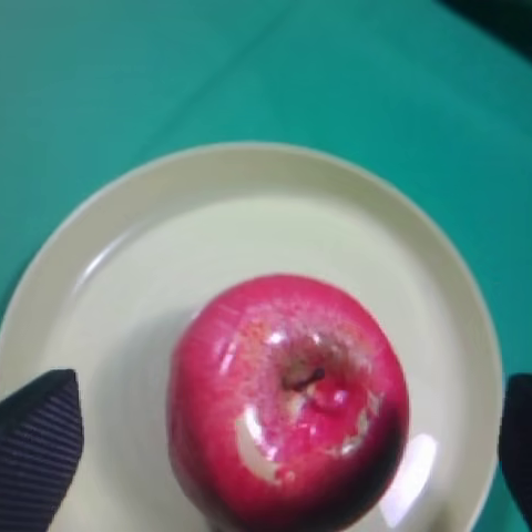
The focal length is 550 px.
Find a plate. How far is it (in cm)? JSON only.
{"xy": [156, 255], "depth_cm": 22.9}
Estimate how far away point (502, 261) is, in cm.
25.5
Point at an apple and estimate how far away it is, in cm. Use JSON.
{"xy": [289, 406], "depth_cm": 14.8}
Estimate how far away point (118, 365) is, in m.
0.213
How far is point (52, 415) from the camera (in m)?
0.105
